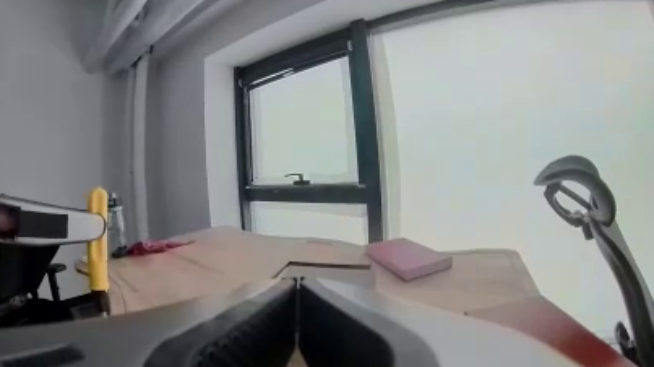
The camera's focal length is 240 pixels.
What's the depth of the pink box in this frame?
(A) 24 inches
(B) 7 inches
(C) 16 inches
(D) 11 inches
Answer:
A
